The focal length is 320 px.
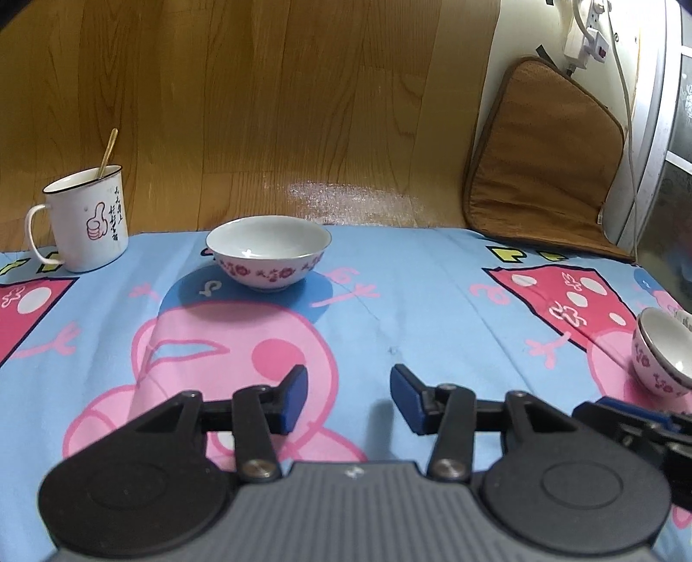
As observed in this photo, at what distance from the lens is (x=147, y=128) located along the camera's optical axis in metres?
0.285

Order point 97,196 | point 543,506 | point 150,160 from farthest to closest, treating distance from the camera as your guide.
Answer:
point 150,160 > point 97,196 > point 543,506

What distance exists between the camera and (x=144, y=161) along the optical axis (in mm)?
305

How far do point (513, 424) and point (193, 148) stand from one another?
15.68 inches

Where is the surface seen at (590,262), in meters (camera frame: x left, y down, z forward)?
(-0.345, -0.052, 0.379)

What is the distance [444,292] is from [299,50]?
1.010 feet

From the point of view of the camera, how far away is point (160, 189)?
320 millimetres

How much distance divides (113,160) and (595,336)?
0.560m

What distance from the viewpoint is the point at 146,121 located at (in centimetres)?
27.9

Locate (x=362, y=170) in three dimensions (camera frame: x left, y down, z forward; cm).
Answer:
(-1.0, -16.4, 39.3)

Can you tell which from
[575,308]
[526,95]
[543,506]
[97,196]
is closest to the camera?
[543,506]

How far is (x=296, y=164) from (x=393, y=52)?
0.188 m

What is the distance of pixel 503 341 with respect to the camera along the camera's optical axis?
21.9cm

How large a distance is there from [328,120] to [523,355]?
32.7 centimetres

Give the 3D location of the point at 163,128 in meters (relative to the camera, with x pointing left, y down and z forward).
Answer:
(0.225, -0.200, 0.292)

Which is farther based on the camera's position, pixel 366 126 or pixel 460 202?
pixel 460 202

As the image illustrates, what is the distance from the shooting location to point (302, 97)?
320mm

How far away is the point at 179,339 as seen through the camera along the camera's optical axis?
0.180 m

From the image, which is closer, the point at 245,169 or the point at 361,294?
the point at 361,294

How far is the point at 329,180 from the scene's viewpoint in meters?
0.385

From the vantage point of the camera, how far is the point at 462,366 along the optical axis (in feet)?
0.638

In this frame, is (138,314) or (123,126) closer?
(138,314)

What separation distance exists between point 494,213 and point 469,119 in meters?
0.144
